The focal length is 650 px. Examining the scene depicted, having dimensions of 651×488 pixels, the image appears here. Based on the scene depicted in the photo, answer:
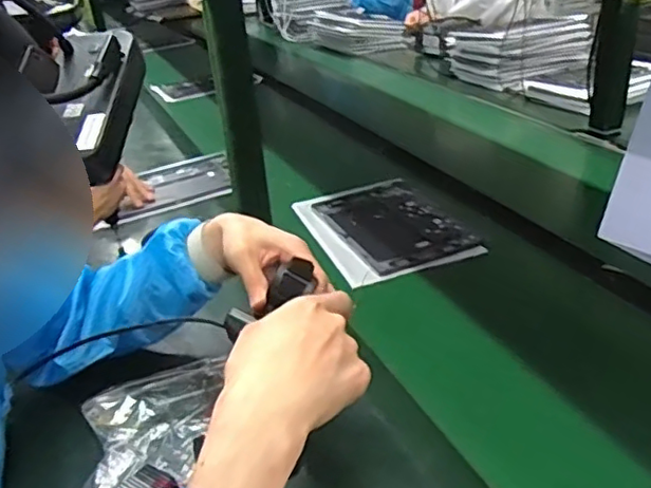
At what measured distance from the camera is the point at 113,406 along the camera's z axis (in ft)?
2.212

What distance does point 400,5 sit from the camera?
2646mm

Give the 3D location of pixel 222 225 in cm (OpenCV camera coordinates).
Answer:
(-9.9, -1.8, 62.7)

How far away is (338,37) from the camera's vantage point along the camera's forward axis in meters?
2.084

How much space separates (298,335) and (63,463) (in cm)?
34.3

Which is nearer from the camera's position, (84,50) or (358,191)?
(84,50)

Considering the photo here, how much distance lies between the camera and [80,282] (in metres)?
0.684

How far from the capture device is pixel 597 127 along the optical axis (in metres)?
1.172

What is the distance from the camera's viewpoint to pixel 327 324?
1.468ft

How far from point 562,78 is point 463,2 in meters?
0.751

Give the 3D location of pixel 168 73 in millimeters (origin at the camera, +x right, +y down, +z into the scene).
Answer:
(-555, -604, 2300)

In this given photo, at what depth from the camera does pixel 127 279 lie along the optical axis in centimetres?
67.7

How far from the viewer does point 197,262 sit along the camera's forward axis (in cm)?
65.3

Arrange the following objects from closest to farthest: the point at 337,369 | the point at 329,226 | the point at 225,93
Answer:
the point at 337,369
the point at 225,93
the point at 329,226

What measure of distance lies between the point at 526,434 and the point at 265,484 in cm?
35.3

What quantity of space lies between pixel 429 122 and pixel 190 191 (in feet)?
4.254

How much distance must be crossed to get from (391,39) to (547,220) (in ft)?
3.023

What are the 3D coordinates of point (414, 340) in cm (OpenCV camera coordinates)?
(10.0, 10.8, 72.6)

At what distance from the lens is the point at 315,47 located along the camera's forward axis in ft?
7.132

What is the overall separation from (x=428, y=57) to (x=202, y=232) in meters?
1.340

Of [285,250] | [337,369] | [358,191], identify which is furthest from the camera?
[358,191]

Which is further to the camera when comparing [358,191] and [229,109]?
[358,191]
